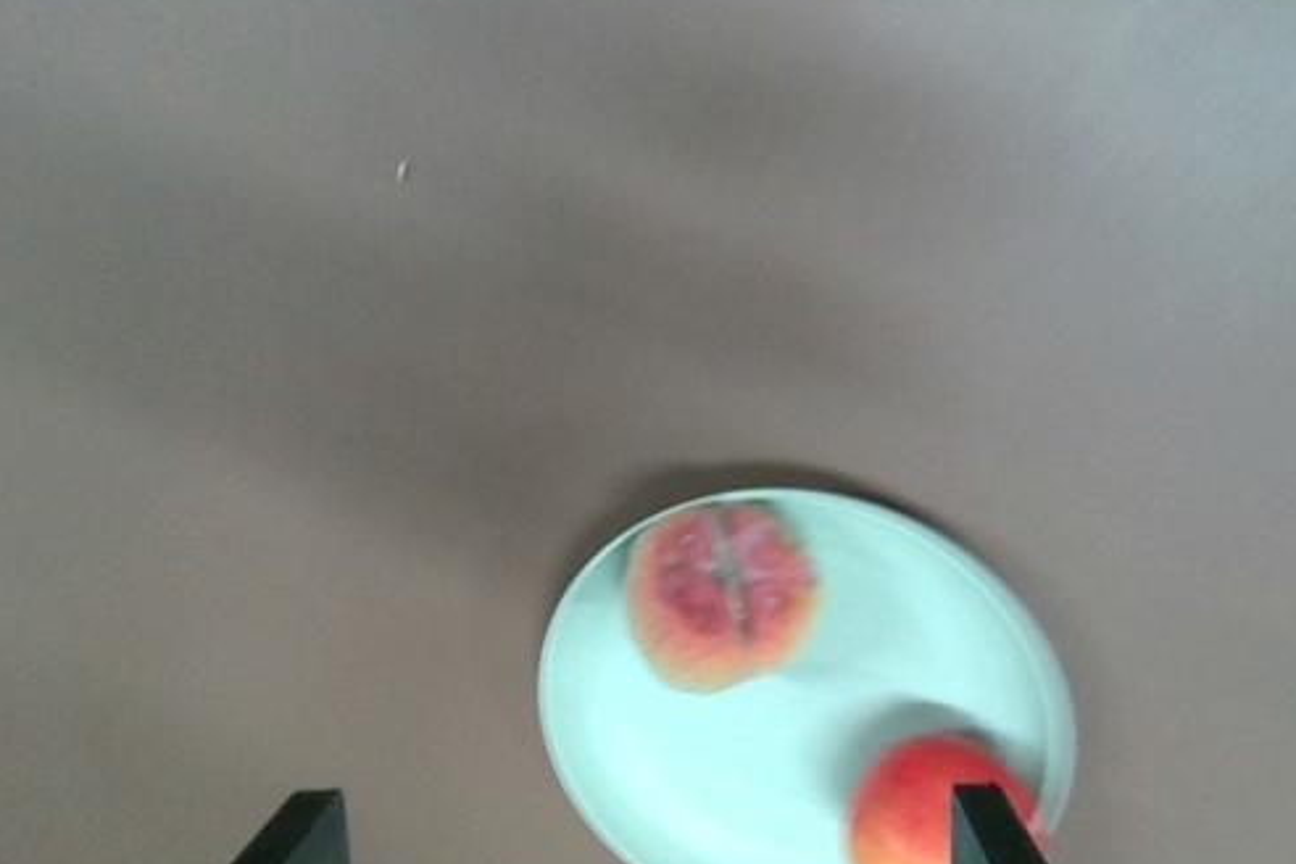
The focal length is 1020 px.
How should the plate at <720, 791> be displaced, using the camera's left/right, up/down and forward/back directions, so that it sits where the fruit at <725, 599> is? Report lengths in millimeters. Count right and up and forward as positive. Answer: [+2, +106, -94]
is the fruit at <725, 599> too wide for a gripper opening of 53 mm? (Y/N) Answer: Y
